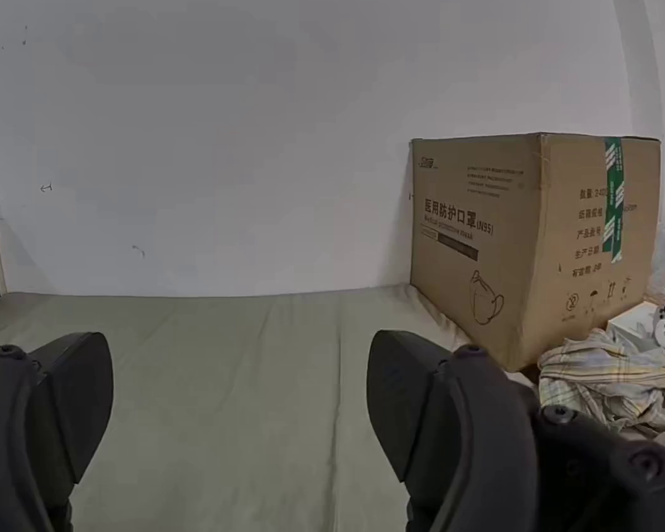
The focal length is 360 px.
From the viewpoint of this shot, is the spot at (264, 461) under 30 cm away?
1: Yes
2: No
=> 2: No
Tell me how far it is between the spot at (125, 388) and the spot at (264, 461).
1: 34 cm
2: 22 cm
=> 1: 34 cm
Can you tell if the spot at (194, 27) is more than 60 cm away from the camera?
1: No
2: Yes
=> 2: Yes
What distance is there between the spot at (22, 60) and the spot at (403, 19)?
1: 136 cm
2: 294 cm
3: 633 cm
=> 1: 136 cm
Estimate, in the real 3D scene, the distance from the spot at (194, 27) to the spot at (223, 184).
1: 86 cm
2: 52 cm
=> 2: 52 cm
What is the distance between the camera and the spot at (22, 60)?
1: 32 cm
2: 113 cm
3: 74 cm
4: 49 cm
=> 3: 74 cm
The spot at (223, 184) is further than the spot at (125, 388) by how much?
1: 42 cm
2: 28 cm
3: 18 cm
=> 1: 42 cm
